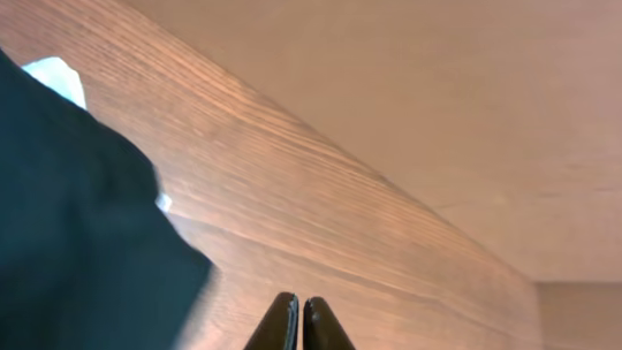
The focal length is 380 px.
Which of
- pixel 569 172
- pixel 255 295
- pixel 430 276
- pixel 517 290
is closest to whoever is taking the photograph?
pixel 255 295

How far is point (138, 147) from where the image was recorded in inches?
12.38

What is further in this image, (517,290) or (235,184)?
(517,290)

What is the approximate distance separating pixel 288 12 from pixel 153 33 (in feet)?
0.437

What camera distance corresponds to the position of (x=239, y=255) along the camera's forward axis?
0.367 metres

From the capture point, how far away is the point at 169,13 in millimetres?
331

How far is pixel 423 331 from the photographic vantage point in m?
0.594

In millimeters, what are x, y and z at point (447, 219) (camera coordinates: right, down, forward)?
(266, 87, 733)

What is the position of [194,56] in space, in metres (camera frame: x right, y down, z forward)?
(-0.117, -0.118, 0.372)

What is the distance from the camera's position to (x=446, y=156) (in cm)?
49.6

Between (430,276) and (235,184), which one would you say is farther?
(430,276)

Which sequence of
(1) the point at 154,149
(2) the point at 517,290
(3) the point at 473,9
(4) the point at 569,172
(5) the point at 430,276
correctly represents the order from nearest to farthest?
(3) the point at 473,9 < (1) the point at 154,149 < (4) the point at 569,172 < (5) the point at 430,276 < (2) the point at 517,290

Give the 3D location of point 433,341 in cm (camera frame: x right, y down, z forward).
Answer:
(20.1, 27.3, 61.1)

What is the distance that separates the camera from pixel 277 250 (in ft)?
1.330

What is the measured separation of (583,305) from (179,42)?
3.949 feet

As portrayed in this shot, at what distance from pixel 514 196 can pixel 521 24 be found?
1.210 ft

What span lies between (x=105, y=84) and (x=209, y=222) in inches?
5.83

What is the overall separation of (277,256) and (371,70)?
0.704 feet

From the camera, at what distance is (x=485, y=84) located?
352 millimetres

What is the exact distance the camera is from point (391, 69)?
354mm

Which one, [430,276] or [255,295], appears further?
[430,276]

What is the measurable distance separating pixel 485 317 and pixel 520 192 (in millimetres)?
354

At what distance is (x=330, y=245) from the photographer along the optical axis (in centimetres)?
46.9
